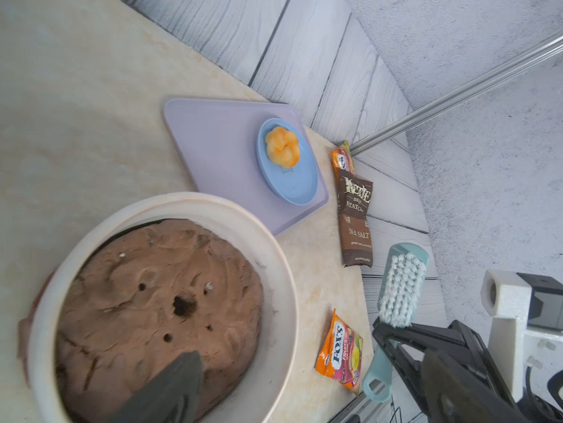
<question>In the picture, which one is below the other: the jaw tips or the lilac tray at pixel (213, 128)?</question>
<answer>the jaw tips</answer>
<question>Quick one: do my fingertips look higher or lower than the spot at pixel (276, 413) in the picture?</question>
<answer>higher</answer>
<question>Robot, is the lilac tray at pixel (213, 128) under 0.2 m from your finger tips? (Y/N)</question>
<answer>N</answer>
